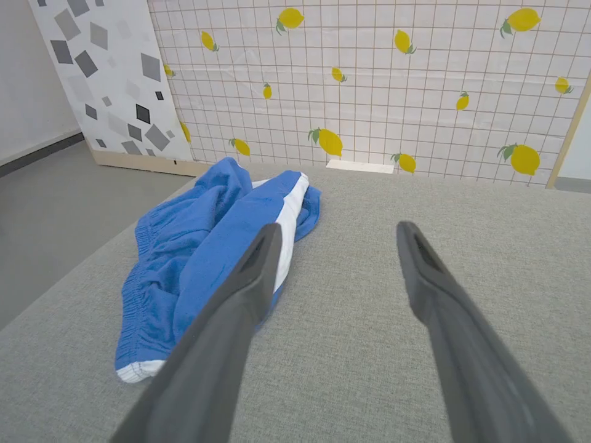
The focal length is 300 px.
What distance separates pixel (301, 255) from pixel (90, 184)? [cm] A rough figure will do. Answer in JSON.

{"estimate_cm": 139}

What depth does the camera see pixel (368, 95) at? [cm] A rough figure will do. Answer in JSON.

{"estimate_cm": 86}

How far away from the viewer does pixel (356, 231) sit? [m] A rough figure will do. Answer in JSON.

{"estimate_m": 0.35}

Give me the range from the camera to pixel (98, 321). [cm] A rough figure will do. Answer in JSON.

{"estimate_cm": 29}

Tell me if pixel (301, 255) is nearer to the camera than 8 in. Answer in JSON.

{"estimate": false}

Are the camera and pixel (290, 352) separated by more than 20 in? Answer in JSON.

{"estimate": false}

